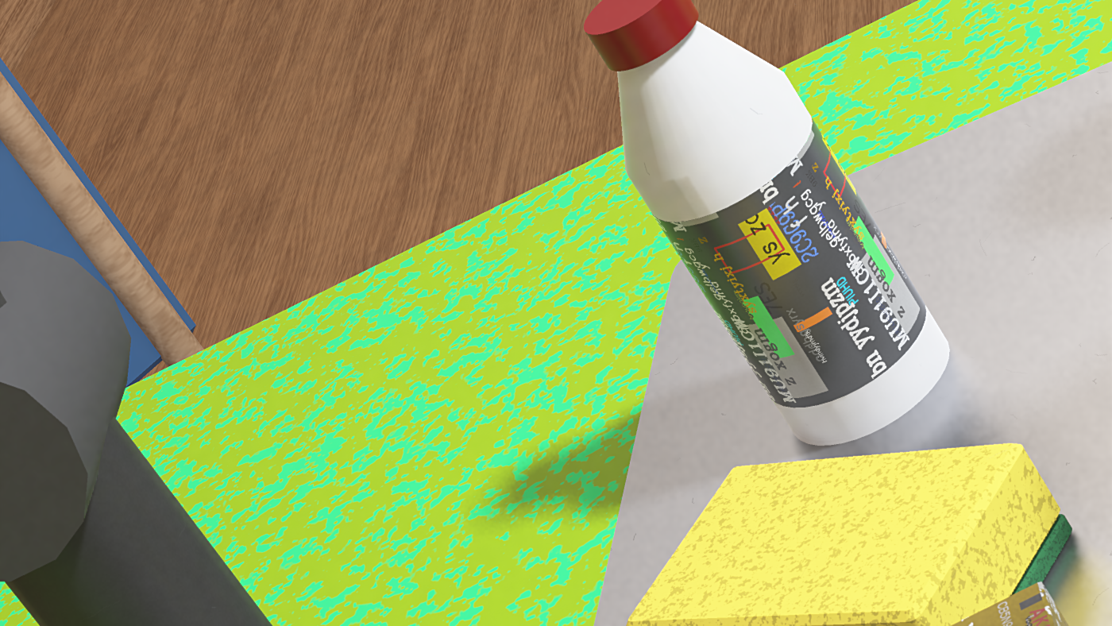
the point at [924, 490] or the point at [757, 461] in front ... The point at [924, 490].
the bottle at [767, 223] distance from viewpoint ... 0.887 metres.
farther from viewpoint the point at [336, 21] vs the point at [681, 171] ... The point at [336, 21].
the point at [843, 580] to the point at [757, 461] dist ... 0.142 metres.
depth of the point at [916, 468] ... 0.826 metres.
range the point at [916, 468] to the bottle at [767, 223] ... 0.097 metres.
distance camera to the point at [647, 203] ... 0.902 metres.
